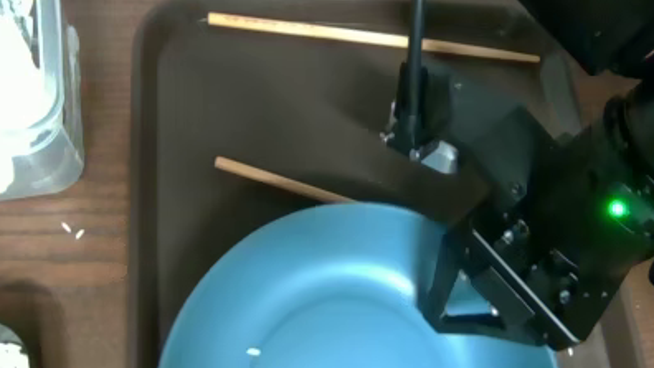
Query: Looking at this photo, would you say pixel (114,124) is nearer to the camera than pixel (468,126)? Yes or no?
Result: No.
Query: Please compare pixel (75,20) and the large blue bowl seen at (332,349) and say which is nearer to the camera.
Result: The large blue bowl seen at (332,349).
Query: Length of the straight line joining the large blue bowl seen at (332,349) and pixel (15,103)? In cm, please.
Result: 21.1 cm.
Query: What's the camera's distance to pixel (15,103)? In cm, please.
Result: 26.5 cm.
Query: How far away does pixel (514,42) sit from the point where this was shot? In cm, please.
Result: 41.3 cm.
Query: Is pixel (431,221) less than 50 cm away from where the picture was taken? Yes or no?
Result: Yes.
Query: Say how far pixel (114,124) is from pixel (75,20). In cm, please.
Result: 8.0 cm.
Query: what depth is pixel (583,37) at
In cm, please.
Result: 18.1 cm.
